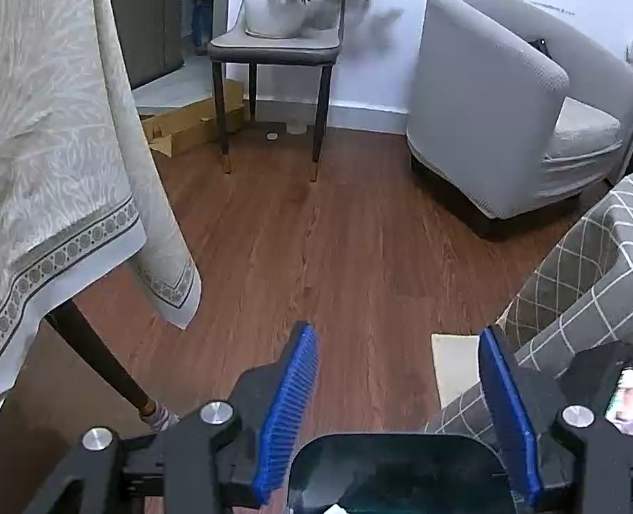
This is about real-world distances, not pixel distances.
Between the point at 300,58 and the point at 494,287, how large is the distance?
83.4 centimetres

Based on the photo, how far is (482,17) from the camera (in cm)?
91.2

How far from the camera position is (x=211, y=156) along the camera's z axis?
149.0cm

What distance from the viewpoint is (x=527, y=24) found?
4.009 feet

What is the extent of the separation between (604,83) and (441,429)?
131.7 centimetres

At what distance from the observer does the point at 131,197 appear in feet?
1.192

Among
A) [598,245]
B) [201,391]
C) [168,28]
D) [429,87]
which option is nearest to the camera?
[598,245]

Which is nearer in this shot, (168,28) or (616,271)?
(616,271)

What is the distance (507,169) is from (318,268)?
53.7 cm

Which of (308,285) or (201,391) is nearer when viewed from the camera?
(201,391)

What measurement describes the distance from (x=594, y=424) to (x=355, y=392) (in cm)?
73.6

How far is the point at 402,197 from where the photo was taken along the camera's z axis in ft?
4.328

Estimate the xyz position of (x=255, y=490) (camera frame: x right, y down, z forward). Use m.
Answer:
(-0.013, 0.043, 0.070)

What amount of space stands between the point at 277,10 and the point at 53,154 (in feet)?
3.612

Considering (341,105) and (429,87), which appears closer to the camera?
(429,87)

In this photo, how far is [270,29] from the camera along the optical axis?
119.3cm

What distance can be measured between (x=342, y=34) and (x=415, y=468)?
4.534ft

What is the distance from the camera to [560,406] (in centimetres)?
7.8

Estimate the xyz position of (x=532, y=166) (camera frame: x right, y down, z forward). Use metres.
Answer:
(0.533, -0.223, 0.939)

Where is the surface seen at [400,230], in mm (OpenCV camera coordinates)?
(236, -73, 1175)

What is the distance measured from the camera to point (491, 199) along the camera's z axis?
1.046 meters

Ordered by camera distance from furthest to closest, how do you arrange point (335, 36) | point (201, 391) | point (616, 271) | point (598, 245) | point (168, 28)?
point (168, 28) → point (335, 36) → point (201, 391) → point (598, 245) → point (616, 271)

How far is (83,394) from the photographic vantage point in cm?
72.2
